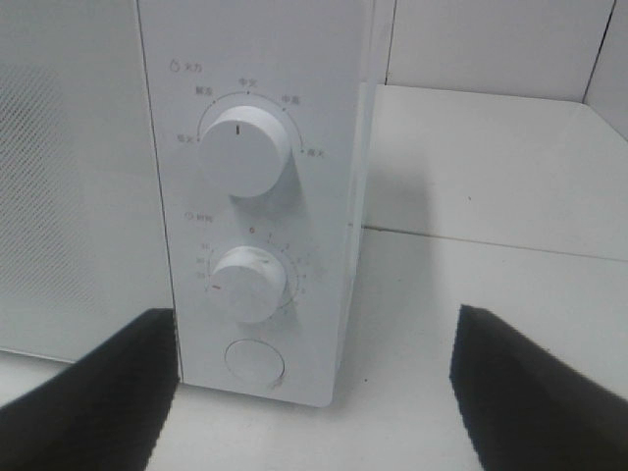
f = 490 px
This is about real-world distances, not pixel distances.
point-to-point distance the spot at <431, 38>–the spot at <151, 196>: 86.7 cm
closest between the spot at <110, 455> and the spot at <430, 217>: the spot at <110, 455>
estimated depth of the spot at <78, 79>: 22.4 cm
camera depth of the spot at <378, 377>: 34.5 cm
